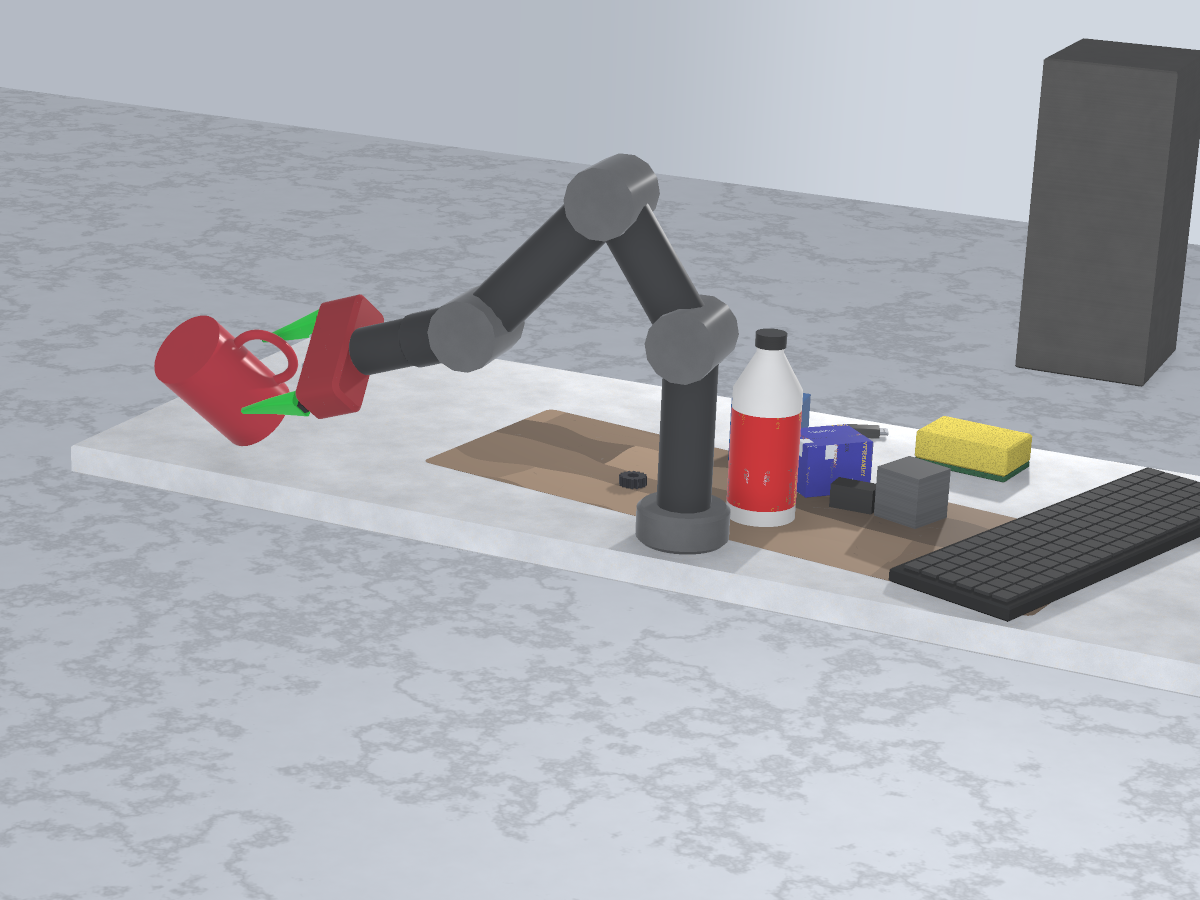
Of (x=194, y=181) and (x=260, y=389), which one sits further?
(x=194, y=181)

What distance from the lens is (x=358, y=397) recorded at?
7.795ft

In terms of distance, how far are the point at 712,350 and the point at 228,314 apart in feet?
12.02

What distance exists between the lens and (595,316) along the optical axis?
19.298 ft

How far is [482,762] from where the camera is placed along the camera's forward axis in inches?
141.15

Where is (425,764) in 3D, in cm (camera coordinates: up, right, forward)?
(-44.6, -24.8, 357.2)

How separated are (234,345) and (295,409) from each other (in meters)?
0.10

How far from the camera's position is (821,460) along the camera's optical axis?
2.47 m

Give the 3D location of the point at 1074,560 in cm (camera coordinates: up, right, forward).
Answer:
(-10.1, 43.2, 229.2)

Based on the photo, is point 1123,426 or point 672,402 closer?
point 672,402

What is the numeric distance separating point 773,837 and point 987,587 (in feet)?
4.10

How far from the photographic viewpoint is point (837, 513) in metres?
2.44

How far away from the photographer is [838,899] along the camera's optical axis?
3.24 metres

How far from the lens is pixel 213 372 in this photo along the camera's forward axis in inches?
95.39

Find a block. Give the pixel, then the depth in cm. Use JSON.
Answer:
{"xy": [852, 495], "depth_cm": 244.2}

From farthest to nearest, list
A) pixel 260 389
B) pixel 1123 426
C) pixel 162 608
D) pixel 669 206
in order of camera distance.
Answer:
1. pixel 669 206
2. pixel 1123 426
3. pixel 162 608
4. pixel 260 389

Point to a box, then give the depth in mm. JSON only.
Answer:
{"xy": [832, 458], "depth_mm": 2475}

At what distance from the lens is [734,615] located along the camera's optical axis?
415.0 centimetres

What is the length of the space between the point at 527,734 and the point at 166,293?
2.55m
